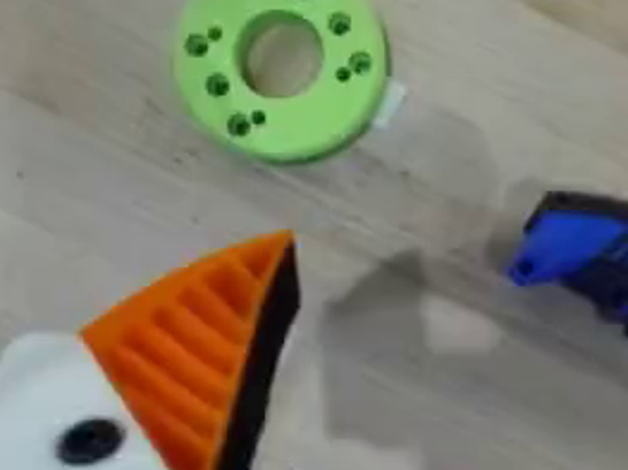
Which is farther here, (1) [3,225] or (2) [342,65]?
(1) [3,225]

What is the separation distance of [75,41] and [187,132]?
0.208ft

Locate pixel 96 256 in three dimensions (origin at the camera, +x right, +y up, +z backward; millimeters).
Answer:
(-92, -9, -407)

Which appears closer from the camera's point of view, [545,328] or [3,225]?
[545,328]

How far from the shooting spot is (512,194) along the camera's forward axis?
1.262 feet

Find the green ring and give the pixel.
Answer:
(280, 56)

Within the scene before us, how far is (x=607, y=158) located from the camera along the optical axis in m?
0.380

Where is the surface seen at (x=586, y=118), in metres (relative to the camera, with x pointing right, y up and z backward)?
(0.123, 0.053, -0.382)

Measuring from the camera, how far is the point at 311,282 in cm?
39.5

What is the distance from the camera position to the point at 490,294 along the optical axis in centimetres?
38.4

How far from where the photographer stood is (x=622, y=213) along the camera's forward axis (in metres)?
0.339

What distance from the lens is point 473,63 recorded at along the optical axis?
38.9cm

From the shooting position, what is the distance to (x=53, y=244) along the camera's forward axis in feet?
1.342

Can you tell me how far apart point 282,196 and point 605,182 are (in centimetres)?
14.5

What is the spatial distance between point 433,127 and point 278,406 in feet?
0.463

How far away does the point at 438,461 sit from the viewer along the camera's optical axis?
38.5 centimetres

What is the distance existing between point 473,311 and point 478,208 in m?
0.046
